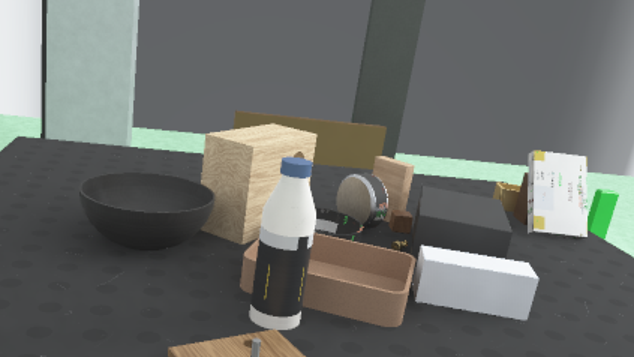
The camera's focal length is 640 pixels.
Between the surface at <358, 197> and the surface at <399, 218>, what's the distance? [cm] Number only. 7.9
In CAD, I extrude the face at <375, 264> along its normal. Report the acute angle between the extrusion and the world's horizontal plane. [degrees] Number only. 1
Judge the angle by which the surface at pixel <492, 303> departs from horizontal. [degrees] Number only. 90
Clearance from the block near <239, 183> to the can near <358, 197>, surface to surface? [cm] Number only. 4.9
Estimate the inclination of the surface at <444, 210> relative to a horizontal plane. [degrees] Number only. 1
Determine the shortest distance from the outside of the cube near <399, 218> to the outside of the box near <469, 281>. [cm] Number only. 20.6
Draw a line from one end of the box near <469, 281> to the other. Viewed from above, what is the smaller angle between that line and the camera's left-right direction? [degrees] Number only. 4
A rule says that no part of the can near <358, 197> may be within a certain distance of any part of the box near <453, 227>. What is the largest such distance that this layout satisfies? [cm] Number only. 4.4
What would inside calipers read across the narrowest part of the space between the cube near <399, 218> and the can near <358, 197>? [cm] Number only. 2.7
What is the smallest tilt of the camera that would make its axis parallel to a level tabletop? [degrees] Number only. 14
